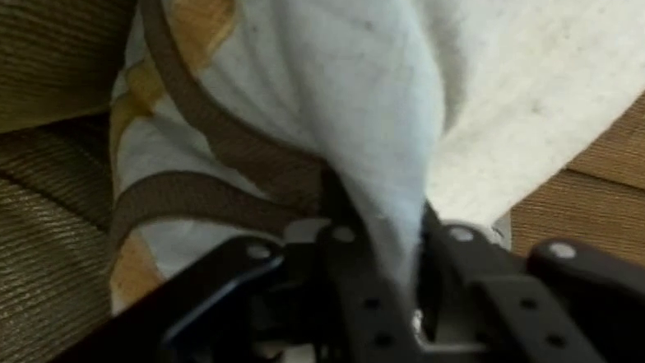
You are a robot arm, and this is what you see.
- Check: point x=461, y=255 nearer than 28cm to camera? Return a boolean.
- true
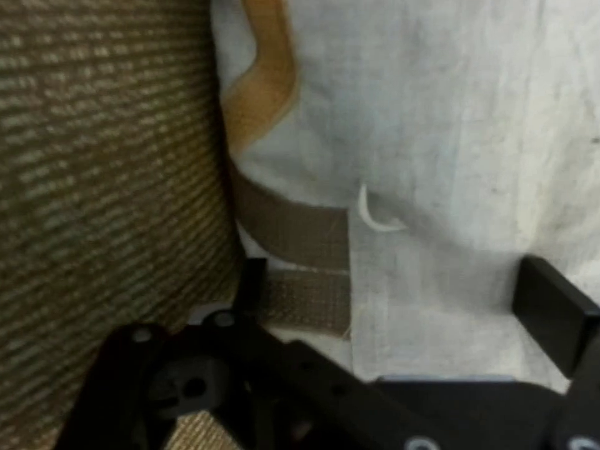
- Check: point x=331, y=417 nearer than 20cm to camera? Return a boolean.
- true
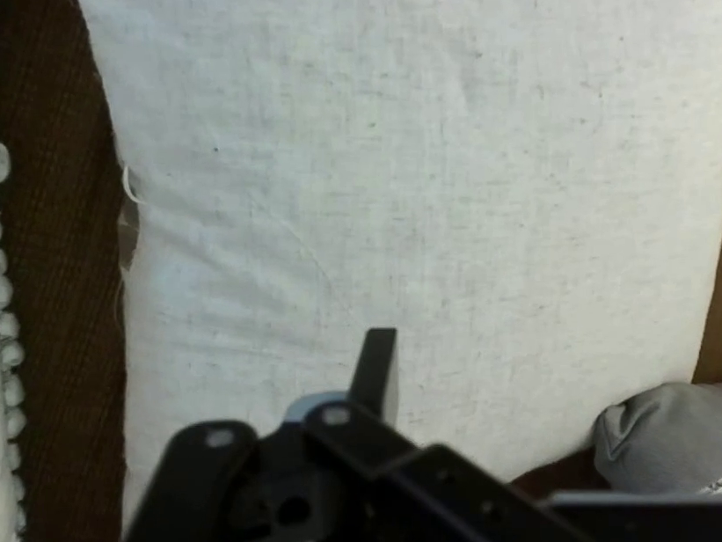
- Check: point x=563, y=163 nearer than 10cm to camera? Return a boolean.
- false
